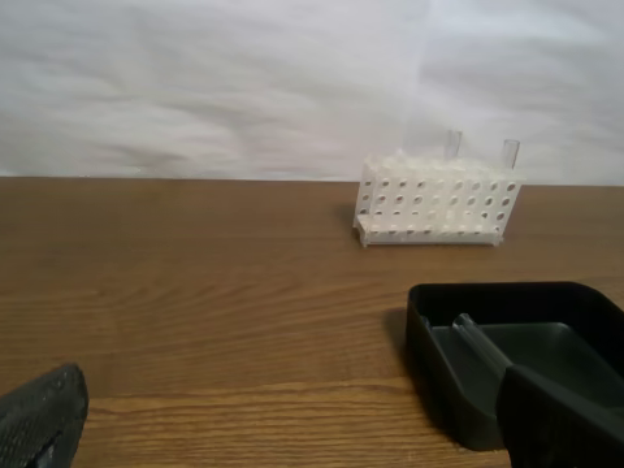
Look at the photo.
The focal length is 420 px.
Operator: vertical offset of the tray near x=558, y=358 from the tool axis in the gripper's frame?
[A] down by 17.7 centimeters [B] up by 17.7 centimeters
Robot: A
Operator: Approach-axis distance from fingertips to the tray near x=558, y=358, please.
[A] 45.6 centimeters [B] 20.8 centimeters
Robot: B
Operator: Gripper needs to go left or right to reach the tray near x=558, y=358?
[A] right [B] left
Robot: A
